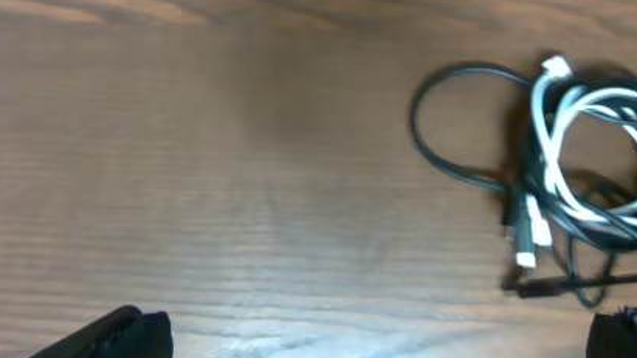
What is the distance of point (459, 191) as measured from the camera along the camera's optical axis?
0.971 ft

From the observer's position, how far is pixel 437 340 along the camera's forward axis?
294 millimetres

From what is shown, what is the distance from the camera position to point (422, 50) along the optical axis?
11.77 inches

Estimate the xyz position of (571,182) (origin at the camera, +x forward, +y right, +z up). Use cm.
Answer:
(29.5, 15.6, -0.2)

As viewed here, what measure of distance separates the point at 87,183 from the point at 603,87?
0.990 feet

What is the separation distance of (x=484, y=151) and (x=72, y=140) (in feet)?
0.780

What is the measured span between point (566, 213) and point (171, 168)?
0.726 ft

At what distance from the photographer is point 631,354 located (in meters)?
0.086

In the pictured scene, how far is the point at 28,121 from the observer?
0.985ft

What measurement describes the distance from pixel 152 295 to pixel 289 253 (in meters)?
0.078

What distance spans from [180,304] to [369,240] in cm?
11.2

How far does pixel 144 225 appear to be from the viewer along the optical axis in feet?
0.977

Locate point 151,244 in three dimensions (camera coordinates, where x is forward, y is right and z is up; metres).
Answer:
(0.297, -0.092, -0.036)

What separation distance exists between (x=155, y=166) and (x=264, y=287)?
9.2 cm

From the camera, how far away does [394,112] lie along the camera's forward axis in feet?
0.978

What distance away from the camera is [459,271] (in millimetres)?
295

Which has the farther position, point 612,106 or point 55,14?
point 55,14

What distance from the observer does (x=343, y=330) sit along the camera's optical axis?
11.59 inches

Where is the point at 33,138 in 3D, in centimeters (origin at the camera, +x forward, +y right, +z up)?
(30.0, -15.7, 2.3)
